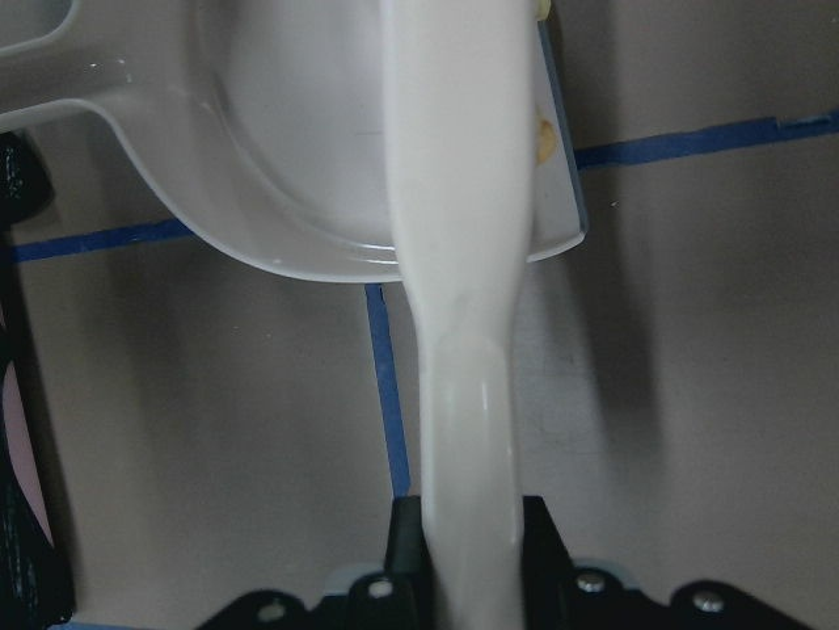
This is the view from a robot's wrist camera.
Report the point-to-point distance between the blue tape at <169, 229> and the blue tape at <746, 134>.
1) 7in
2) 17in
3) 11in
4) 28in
3
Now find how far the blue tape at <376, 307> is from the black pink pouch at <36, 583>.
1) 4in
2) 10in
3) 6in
2
